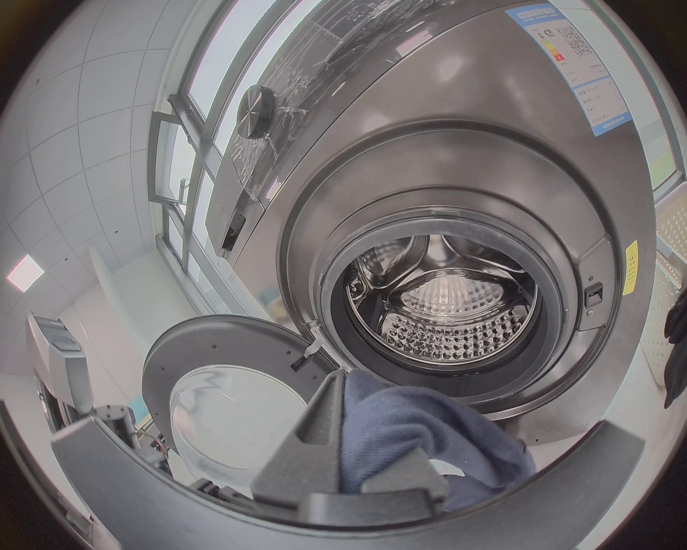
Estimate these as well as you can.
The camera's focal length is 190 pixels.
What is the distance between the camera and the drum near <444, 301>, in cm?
approx. 48.0 cm
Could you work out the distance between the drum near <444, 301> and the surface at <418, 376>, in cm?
approx. 24.4 cm
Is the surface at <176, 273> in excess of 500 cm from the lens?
no
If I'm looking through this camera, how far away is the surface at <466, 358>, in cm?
approx. 30.5 cm
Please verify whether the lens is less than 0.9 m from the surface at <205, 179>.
no
